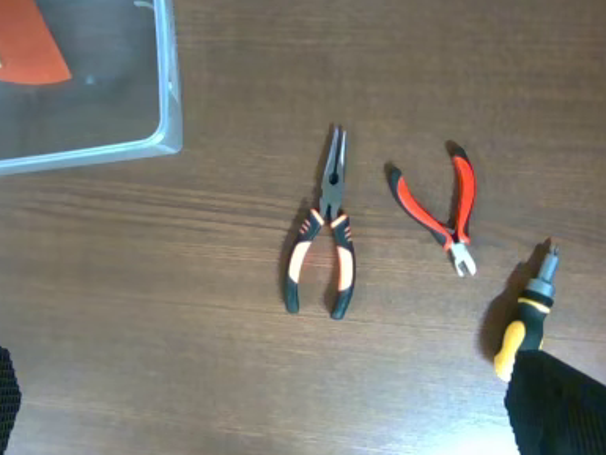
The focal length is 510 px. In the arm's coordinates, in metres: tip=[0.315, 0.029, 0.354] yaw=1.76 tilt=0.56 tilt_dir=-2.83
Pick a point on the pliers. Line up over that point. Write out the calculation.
Pliers: at (331, 213)
Where the gripper would land: (293, 277)
Error right in the picture ~ 0.033 m
Error up in the picture ~ 0.057 m
Picture right, in the arm's axes = (cos(yaw), sin(yaw)) = (cos(1.76), sin(1.76)) = (-0.188, 0.982)
Picture up, in the arm's axes = (-sin(yaw), cos(yaw)) = (-0.982, -0.188)
Move = error right * picture right + error up * picture up = 0.033 * (-0.188, 0.982) + 0.057 * (-0.982, -0.188) = (-0.062, 0.022) m
New position = tip + move = (0.315, 0.029) + (-0.062, 0.022) = (0.253, 0.051) m
Length of the move = sqrt((-0.062)**2 + 0.022**2) = 0.066 m
Lined up already (within 0.02 m)? 0.066 >= 0.02, so no
